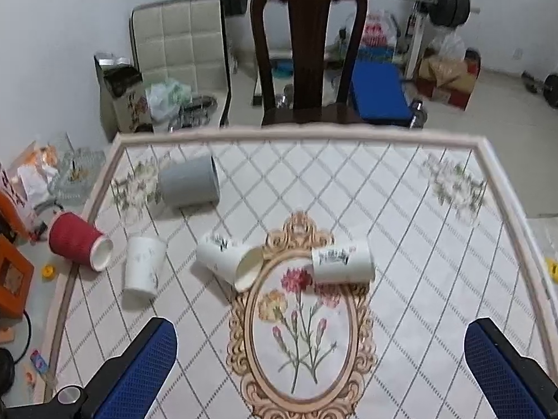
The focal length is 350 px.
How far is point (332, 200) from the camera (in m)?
0.646
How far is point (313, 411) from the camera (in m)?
0.425
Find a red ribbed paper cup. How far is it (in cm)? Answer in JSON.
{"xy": [79, 241], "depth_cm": 48.2}
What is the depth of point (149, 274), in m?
0.482
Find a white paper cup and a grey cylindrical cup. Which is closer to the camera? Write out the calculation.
White paper cup: at (237, 262), depth ≈ 48.0 cm
Grey cylindrical cup: at (190, 181), depth ≈ 56.5 cm
Compare the depths: 48.0 < 56.5
Closer to the camera: white paper cup
